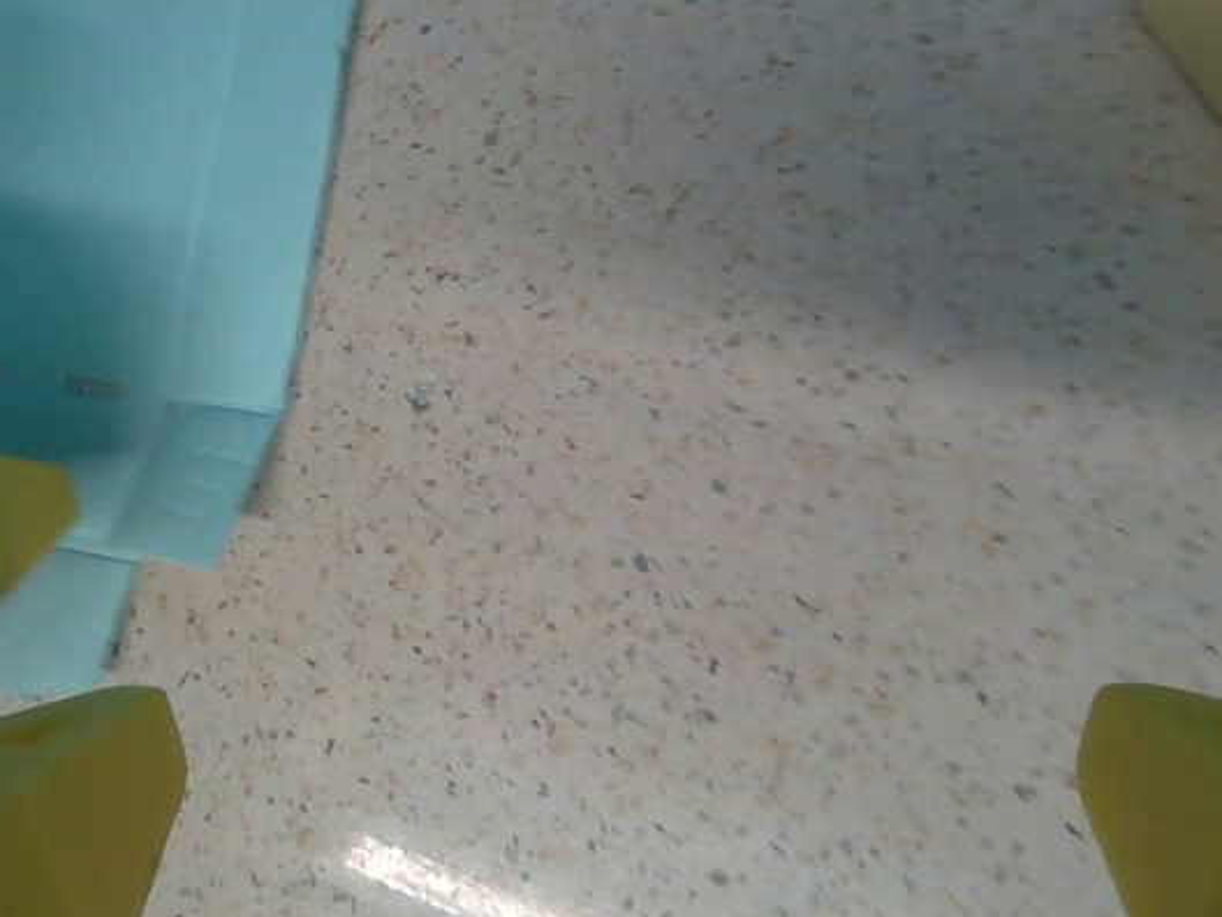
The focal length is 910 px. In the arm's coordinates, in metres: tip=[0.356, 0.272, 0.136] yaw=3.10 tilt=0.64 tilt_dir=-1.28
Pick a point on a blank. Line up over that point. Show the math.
Blank: pixel (102, 130)
Where the gripper would land: (751, 615)
Offset right in the image: about -0.192 m
Offset up in the image: about 0.141 m
Image right, in the arm's axes = (cos(yaw), sin(yaw)) = (cos(3.10), sin(3.10)) = (-0.999, 0.042)
Image up, in the arm's axes = (-sin(yaw), cos(yaw)) = (-0.042, -0.999)
Move = offset right * image right + offset up * image up = -0.192 * (-0.999, 0.042) + 0.141 * (-0.042, -0.999) = (0.186, -0.149) m
Target = tip + move = (0.356, 0.272) + (0.186, -0.149) = (0.542, 0.123) m
Distance to move = sqrt(0.186^2 + (-0.149)^2) = 0.238 m
Already lined up (within 0.02 m)? 0.238 >= 0.02, so no
